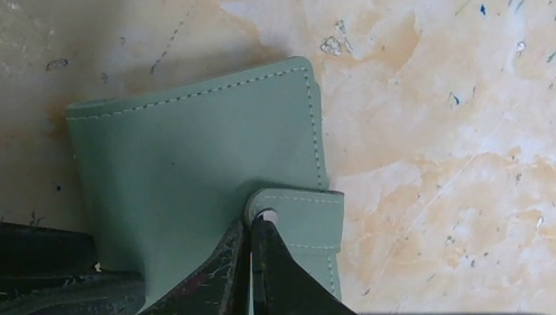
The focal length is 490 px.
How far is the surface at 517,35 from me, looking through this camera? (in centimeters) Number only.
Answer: 19.2
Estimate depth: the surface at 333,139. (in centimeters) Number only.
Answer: 17.5
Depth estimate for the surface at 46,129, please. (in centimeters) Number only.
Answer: 13.8
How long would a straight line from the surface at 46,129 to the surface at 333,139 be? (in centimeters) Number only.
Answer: 9.4
